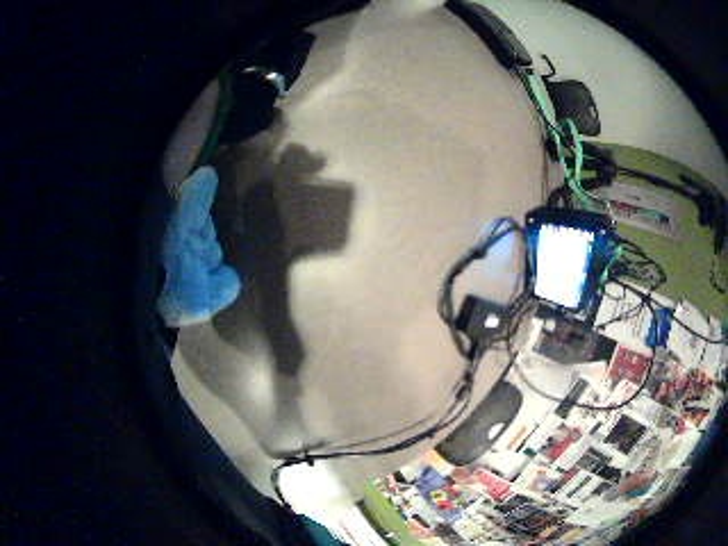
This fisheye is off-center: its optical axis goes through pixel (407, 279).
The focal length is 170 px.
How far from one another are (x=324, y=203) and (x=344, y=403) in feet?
0.469

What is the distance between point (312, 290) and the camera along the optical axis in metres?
0.083

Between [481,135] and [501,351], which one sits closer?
[481,135]

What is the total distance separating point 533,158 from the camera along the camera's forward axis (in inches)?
6.79

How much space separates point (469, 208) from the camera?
128mm

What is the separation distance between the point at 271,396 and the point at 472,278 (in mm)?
189

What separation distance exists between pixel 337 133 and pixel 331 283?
0.080m

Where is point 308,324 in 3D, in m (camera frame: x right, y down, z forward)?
(-0.055, 0.025, 0.086)

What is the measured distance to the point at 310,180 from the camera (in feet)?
0.220

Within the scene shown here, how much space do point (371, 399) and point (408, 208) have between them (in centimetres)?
15.4

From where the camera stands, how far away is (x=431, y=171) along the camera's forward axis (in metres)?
0.100

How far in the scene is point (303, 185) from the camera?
6.6 centimetres

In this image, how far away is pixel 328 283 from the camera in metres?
0.087

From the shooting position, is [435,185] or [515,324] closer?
[435,185]

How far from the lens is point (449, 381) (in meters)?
0.188

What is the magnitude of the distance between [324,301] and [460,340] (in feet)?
0.464

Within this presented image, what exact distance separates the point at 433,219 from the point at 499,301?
0.497ft

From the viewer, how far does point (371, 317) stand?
0.107 meters

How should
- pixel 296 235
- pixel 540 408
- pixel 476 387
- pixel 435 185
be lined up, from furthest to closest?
1. pixel 540 408
2. pixel 476 387
3. pixel 435 185
4. pixel 296 235

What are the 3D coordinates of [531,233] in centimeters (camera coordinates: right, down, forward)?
(16.3, -6.0, 19.0)

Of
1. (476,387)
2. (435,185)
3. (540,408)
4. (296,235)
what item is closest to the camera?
(296,235)

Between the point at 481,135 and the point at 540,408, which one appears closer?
the point at 481,135

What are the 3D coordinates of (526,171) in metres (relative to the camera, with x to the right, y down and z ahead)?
(0.154, -0.139, 0.168)
